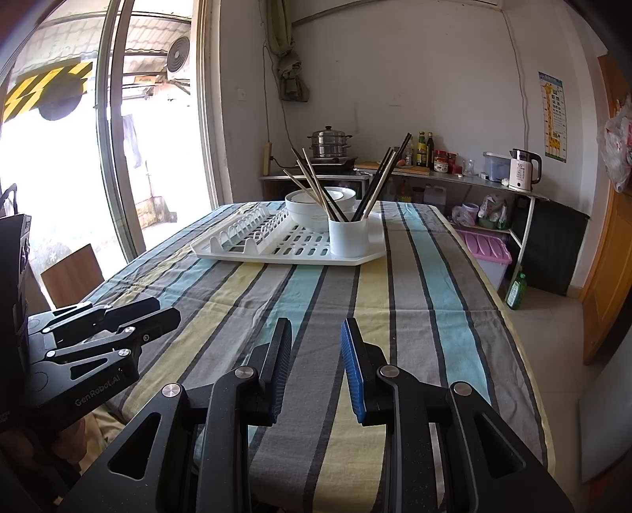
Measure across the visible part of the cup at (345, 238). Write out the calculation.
Real size: about 6.4 cm
Opposite edges: (329, 239), (368, 238)
Apparent size = sqrt((368 - 329)^2 + (239 - 238)^2) = 39 px
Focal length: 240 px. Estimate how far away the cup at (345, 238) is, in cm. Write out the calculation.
Distance from the camera = focal length * real size / apparent size = 240 * 6.4 / 39 = 39.4 cm
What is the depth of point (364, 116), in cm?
152.6
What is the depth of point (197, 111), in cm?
113.6
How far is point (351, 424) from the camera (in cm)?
16.7
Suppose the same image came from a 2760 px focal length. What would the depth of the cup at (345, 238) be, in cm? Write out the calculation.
Distance from the camera = focal length * real size / apparent size = 2760 * 6.4 / 39 = 452.9 cm
